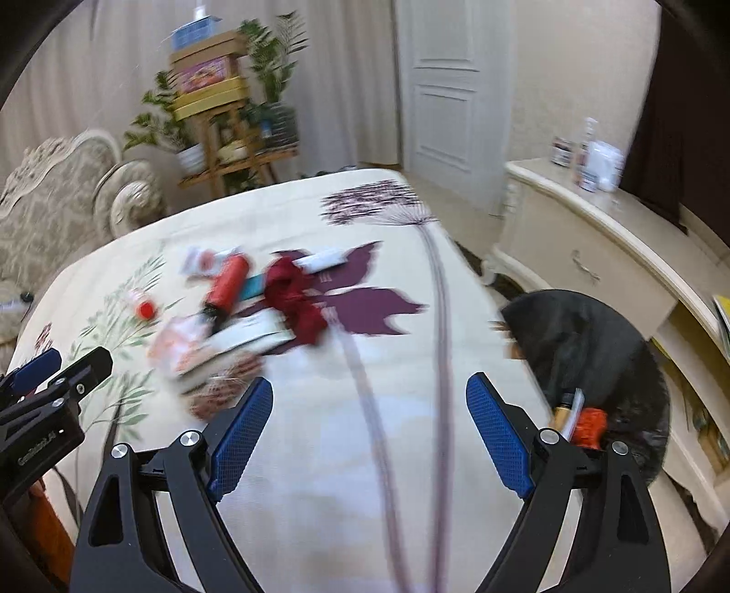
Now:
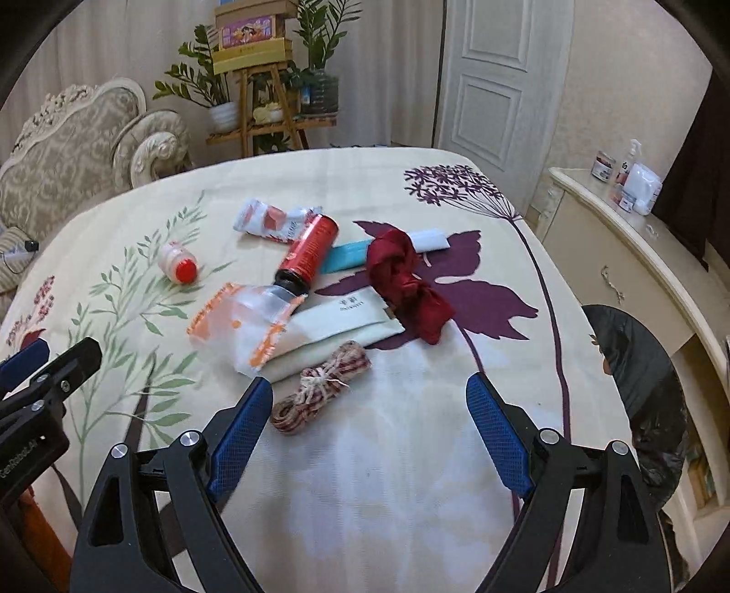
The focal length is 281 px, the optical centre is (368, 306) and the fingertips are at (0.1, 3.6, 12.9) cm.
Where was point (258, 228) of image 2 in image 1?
[196, 269]
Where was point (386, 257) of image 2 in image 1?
[274, 280]
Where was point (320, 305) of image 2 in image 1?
[233, 325]
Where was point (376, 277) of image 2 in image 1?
[269, 298]
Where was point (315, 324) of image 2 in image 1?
[226, 339]
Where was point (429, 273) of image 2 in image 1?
[324, 287]
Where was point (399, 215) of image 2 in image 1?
[313, 240]
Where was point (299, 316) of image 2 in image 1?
[217, 335]
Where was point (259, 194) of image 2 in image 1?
[202, 239]
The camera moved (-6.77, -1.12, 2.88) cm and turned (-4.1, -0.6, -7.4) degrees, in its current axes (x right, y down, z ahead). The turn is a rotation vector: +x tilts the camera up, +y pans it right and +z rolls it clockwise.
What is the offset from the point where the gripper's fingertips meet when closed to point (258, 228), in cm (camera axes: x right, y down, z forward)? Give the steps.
Same point in image 1: (196, 269)
Lens distortion: too large to triangulate
Depth by eye ≈ 19.4 cm
Right of the camera ≈ -8.3 cm
Down from the camera ≈ -5.9 cm
Offset = (right, down, depth) − fingertips = (-8.3, -5.9, 19.4) − (0.1, 3.6, 12.9) = (-8.4, -9.5, 6.5) cm
Would the fingertips close on that exact spot? no
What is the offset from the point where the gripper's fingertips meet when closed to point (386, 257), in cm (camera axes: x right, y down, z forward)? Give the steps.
Same point in image 1: (274, 280)
Lens distortion: small
Without the rotation = (274, 280) rotated by (4.1, 0.6, 7.4) degrees = (282, 248)
Disparity in x = 282 − 386 = -104 px
Pixels from centre = 282 − 368 = -86 px
Depth = (focal length × move right − pixels from centre × move ahead) / disparity = (281 × (-6.77) − (-86) × 2.88) / (-104) = (-1902.37 − (-247.68)) / (-104) = -1654.69 / (-104) = 15.9 cm
Right of the camera = (x − centre x) × depth / focal length = (386 − 368) × 15.9 / 281 = 1.0 cm
Down from the camera = (y − centre y) × depth / focal length = (257 − 306) × 15.9 / 281 = -2.8 cm
Offset = (right, down, depth) − fingertips = (1.0, -2.8, 15.9) − (0.1, 3.6, 12.9) = (0.9, -6.4, 3.0) cm
Would the fingertips close on that exact spot? no
